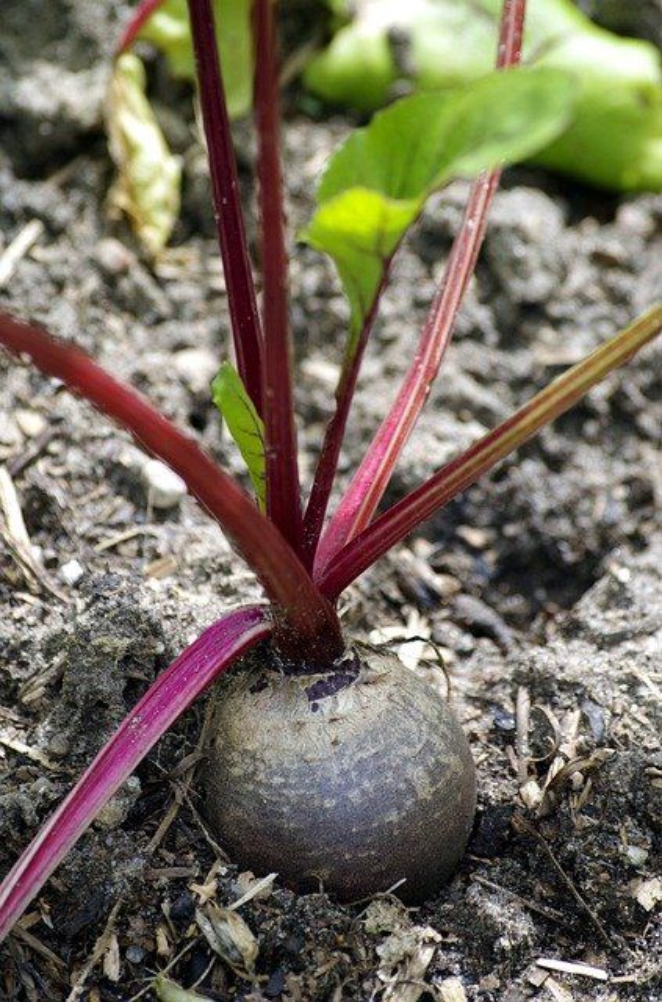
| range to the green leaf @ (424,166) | 0.44 m. |
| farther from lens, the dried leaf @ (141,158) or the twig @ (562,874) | The dried leaf. |
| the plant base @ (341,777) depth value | 0.50 m. |
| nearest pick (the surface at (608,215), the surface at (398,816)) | The surface at (398,816). |
